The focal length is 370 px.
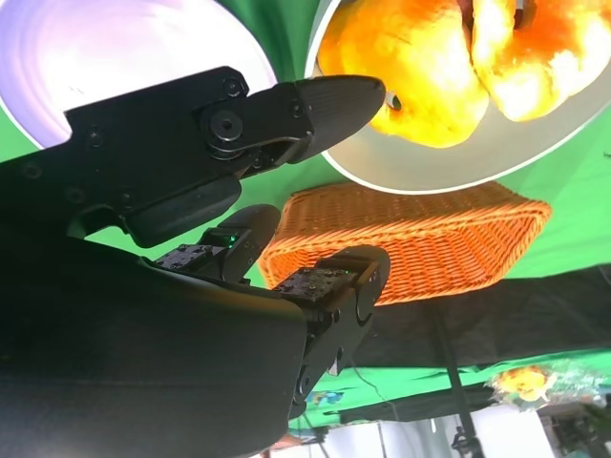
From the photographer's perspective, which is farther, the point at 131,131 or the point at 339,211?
the point at 339,211

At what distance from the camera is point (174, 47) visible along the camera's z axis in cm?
26.3

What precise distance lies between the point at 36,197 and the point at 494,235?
47.8 cm

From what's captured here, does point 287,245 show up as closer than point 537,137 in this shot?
No

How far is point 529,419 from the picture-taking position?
160.6cm

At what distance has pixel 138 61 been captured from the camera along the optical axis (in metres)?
0.267

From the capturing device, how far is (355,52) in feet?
0.665

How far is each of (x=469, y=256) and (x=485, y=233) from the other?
0.042 meters

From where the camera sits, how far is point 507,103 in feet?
0.634

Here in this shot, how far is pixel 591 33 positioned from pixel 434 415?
4.320ft

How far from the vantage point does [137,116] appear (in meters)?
0.072

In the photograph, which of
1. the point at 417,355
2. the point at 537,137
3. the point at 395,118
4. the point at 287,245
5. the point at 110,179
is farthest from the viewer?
the point at 417,355

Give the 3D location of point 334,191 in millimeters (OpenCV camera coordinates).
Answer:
(26, -39, 397)

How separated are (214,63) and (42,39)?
109 mm

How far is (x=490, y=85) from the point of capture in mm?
190

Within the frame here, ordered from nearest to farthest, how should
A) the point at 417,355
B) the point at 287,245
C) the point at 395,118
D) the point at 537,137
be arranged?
the point at 395,118 < the point at 537,137 < the point at 287,245 < the point at 417,355

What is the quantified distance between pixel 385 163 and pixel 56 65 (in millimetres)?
249

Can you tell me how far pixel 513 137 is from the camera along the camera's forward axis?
0.977 feet

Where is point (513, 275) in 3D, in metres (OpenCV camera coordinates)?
(0.368, 0.086, 0.670)

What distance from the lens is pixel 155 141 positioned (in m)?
0.074

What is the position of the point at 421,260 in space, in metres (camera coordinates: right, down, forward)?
(0.152, 0.044, 0.507)

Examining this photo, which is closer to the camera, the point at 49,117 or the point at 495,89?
the point at 495,89

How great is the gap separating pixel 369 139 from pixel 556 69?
0.442 ft
